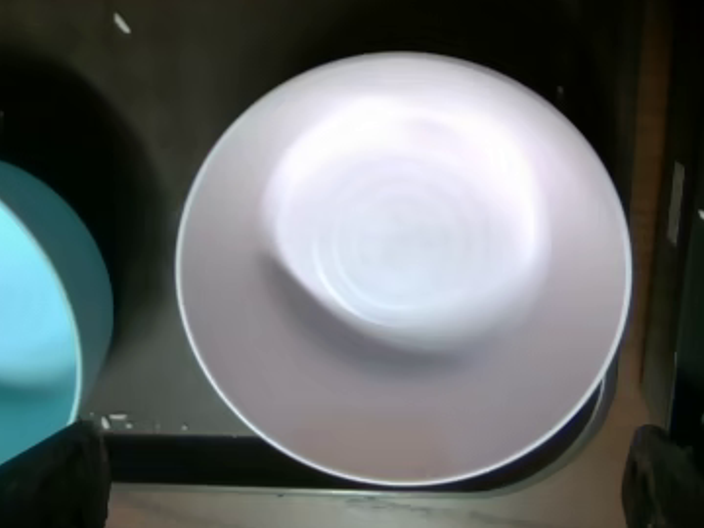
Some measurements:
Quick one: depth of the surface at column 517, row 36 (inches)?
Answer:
Roughly 7 inches
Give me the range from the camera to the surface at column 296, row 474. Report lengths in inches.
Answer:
Roughly 9 inches
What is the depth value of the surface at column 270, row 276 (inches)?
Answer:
Roughly 8 inches
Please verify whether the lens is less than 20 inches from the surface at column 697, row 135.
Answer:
Yes
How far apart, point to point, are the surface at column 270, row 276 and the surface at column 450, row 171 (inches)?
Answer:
Roughly 3 inches
